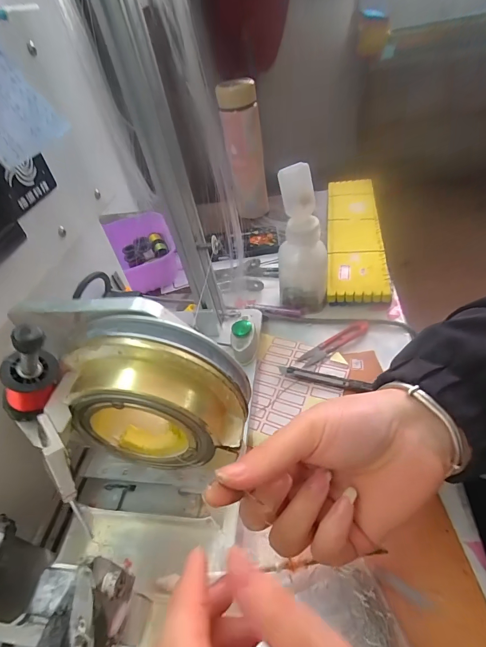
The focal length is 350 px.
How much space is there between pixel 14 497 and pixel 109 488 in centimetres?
7.2

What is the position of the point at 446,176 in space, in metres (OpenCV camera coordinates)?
(1.000, -0.723, 1.698)

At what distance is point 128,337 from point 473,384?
0.205 m

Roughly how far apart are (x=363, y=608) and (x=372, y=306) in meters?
0.320

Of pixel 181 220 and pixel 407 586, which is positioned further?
pixel 181 220

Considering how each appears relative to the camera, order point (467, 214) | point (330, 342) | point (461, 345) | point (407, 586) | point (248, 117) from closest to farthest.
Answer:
1. point (461, 345)
2. point (407, 586)
3. point (330, 342)
4. point (248, 117)
5. point (467, 214)

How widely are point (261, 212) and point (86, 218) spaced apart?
1.338ft

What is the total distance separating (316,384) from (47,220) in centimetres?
30.0

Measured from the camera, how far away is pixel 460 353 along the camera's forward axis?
0.221 m

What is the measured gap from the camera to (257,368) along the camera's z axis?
0.410 m

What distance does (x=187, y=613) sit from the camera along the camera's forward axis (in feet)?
0.414

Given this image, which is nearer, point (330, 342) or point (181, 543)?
point (181, 543)

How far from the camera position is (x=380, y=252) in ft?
1.651

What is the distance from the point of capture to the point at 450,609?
0.238 m

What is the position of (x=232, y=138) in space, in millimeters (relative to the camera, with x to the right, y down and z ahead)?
(-17, -306, 572)

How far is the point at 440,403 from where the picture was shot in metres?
0.205

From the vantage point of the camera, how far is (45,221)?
0.877 ft

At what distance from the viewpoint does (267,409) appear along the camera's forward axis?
14.65 inches

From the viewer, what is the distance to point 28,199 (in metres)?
0.248

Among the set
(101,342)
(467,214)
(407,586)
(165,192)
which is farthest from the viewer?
(467,214)

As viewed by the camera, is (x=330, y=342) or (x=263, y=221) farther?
(x=263, y=221)

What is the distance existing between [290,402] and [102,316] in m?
0.239

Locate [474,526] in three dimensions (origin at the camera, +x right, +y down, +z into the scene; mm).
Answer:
(182, 160, 272)
